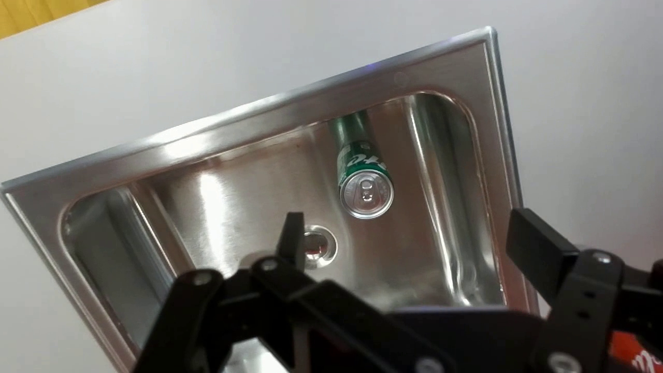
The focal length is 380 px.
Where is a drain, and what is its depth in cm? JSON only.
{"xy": [318, 237], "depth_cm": 50.0}
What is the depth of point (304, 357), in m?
0.101
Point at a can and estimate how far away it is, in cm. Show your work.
Location: (364, 179)
Opposite edges: (337, 173), (382, 160)
Span in pixels = √((382 - 337)² + (173 - 160)²) = 47 px
Real span ≈ 5.0 cm
Depth = focal length · real span / span in pixels = 380 · 5.0 / 47 = 40.4 cm
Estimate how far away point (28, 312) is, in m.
0.407
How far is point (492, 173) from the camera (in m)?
0.359
